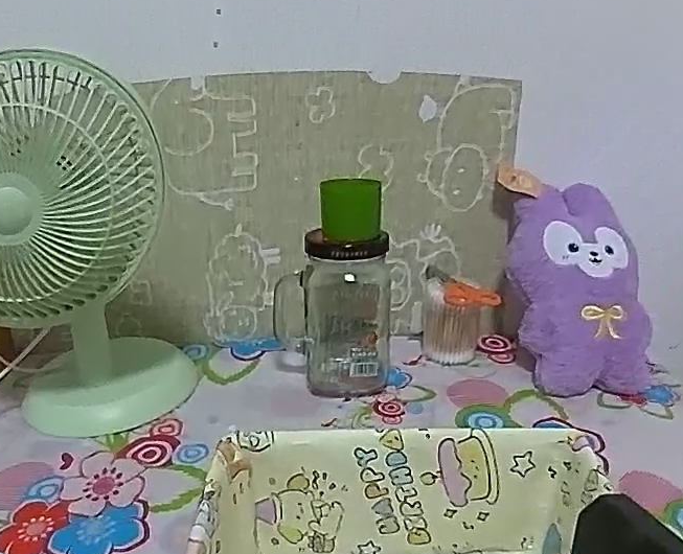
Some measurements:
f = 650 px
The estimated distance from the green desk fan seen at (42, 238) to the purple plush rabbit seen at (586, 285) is 18.3 inches.
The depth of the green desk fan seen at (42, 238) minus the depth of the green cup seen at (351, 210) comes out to -4.4 inches.
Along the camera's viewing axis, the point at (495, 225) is 26.9 inches out.
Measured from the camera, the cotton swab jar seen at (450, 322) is 24.5 inches away.
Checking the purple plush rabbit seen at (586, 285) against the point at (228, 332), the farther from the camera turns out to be the point at (228, 332).
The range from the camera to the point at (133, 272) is 19.0 inches.
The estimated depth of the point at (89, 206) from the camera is 16.9 inches.
